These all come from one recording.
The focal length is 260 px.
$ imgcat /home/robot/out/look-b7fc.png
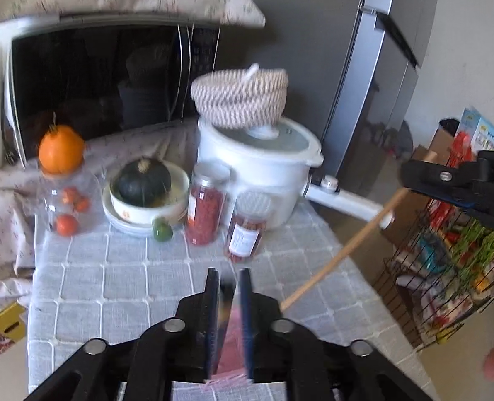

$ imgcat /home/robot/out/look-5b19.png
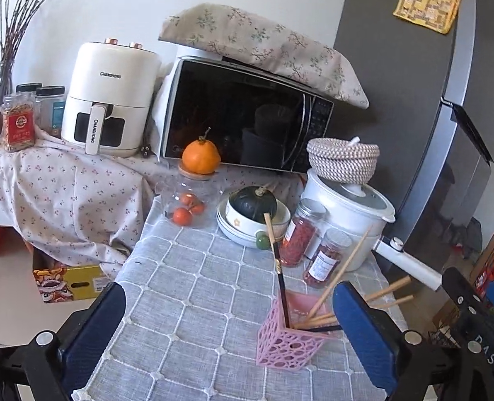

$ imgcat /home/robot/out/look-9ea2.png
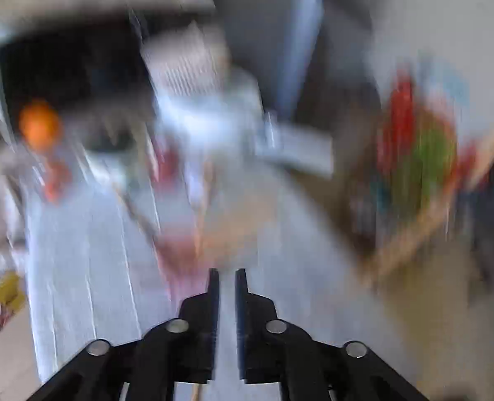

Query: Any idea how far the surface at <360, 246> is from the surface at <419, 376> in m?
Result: 0.448 m
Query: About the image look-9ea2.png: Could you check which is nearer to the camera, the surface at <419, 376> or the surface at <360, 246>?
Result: the surface at <419, 376>
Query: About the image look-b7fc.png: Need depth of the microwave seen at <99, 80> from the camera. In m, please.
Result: 0.385 m
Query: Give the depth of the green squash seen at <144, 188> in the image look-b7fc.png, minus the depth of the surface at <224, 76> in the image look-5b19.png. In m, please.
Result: -0.137 m
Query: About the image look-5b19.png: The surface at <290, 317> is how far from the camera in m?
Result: 0.329 m
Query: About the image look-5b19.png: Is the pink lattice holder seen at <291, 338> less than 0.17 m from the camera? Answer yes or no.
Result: no
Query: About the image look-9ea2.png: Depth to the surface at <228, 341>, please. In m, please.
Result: 0.342 m
